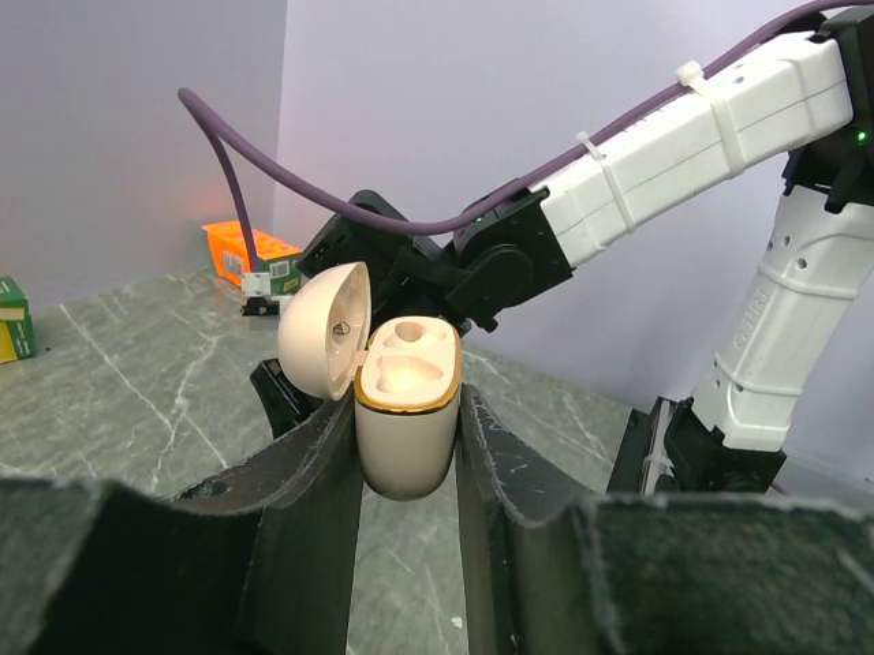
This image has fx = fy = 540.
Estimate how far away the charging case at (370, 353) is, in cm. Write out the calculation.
Actual size: about 5.0 cm
Edge pixels: (314, 279), (450, 458)
Size in pixels = sqrt((450 - 314)^2 + (458 - 279)^2) = 225 px
Distance from the camera = focal length * actual size / size in pixels = 540 * 5.0 / 225 = 12.0 cm
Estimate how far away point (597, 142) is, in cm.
33.2
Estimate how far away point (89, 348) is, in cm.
61.8
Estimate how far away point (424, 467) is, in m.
0.11
